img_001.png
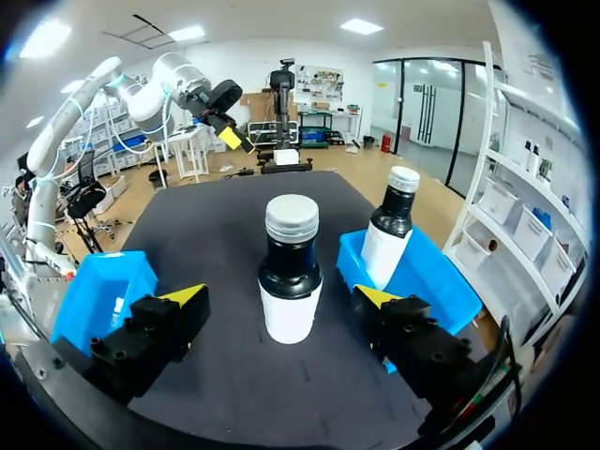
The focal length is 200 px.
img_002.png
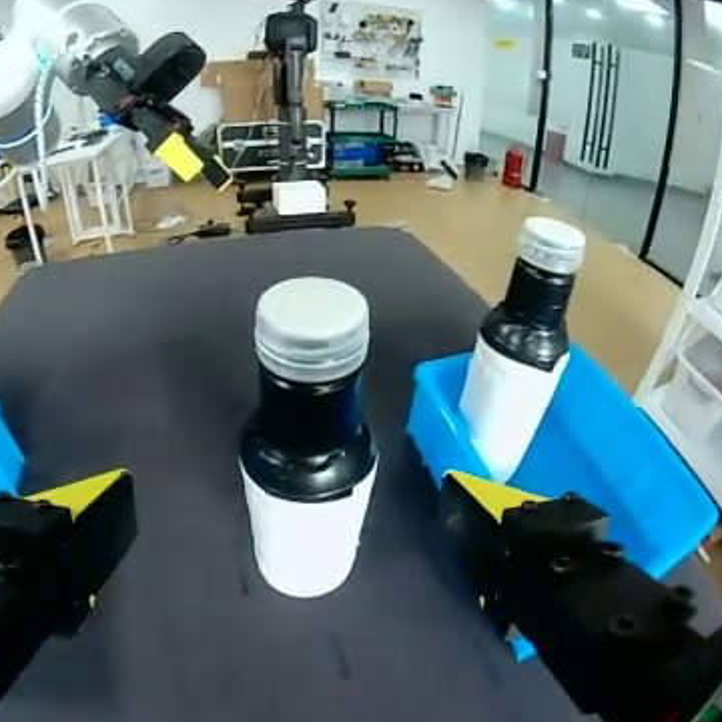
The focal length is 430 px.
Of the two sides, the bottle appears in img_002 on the right.
